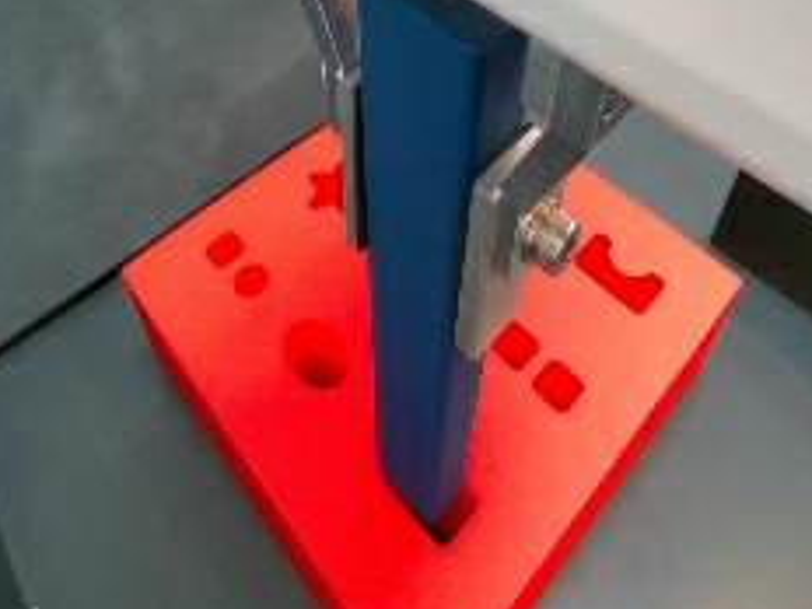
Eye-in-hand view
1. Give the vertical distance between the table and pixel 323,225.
Its height is 0.050 metres.
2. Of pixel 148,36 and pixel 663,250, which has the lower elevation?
It's pixel 663,250.
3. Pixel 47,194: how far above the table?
It's 0.042 metres up.
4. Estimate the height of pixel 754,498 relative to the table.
Its height is 0.000 metres.
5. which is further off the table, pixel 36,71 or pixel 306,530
It's pixel 36,71.
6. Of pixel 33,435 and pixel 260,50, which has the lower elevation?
Pixel 33,435 is lower.
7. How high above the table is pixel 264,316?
It's 0.050 metres up.
